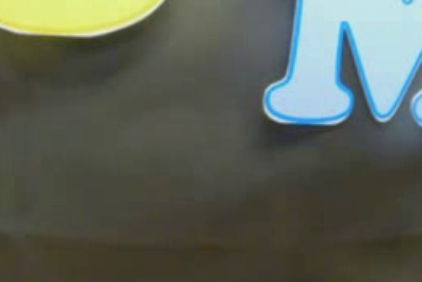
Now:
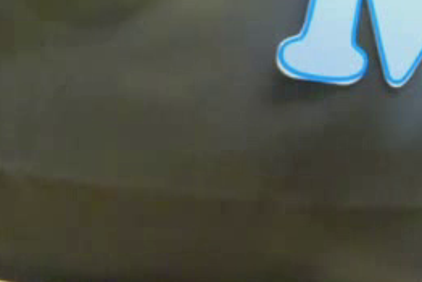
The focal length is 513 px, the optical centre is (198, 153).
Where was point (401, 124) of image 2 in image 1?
[392, 157]
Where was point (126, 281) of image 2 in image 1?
out of view
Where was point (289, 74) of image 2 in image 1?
[277, 120]
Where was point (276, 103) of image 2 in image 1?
[267, 148]
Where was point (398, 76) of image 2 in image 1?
[385, 110]
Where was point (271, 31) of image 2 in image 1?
[256, 77]
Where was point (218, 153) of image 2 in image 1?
[214, 200]
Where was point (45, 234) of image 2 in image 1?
out of view
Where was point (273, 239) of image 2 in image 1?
[275, 278]
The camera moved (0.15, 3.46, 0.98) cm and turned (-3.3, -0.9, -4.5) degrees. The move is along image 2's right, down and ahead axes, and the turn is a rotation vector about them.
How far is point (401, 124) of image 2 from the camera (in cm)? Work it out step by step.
In image 1: (392, 157)
Lens distortion: too large to triangulate
Depth by eye ≈ 68.8 cm
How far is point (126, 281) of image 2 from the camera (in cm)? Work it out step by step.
In image 1: out of view, so can't triangulate
Depth by eye ≈ 72.7 cm
